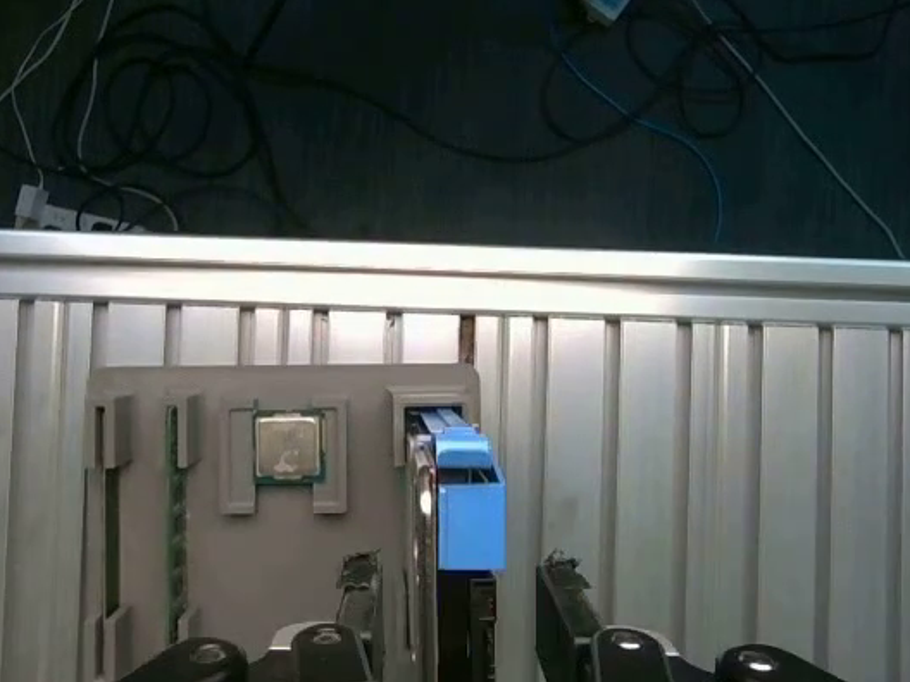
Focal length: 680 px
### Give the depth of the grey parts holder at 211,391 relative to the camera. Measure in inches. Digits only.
14.1

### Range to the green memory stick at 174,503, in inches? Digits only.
13.3

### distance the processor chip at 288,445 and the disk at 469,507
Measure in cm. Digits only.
15.7

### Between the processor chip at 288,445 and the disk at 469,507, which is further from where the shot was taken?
processor chip

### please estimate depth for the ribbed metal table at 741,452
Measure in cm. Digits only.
37.1

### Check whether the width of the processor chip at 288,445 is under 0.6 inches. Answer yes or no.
no

